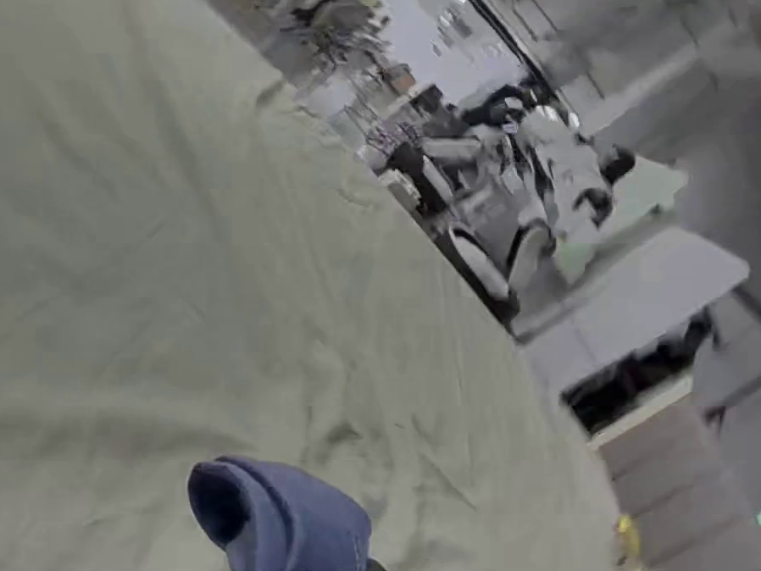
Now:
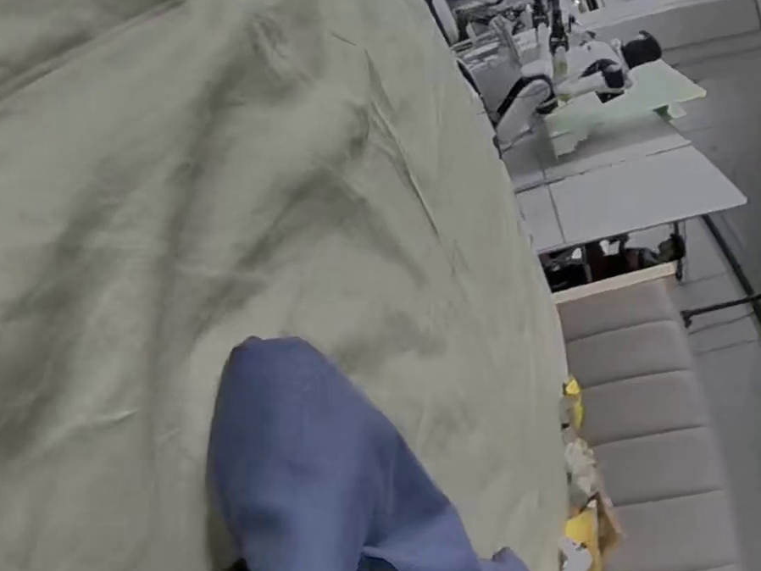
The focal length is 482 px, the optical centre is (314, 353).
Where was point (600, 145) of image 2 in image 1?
[607, 259]
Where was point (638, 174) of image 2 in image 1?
[646, 276]
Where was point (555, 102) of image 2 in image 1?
[555, 241]
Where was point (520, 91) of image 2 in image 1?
[522, 239]
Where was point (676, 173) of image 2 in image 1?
[684, 264]
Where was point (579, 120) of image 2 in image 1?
[581, 248]
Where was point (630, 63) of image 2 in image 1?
[610, 180]
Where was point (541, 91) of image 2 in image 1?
[539, 236]
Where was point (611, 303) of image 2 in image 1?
[648, 432]
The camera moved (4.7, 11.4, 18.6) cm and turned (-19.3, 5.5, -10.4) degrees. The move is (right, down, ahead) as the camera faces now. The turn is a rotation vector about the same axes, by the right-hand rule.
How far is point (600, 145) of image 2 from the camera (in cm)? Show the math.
Match in image 1: (607, 259)
Lens distortion: too large to triangulate
Depth by eye ≈ 323.0 cm
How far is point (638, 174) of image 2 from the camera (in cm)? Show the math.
Match in image 1: (646, 276)
Lens distortion: too large to triangulate
Depth by eye ≈ 272.1 cm
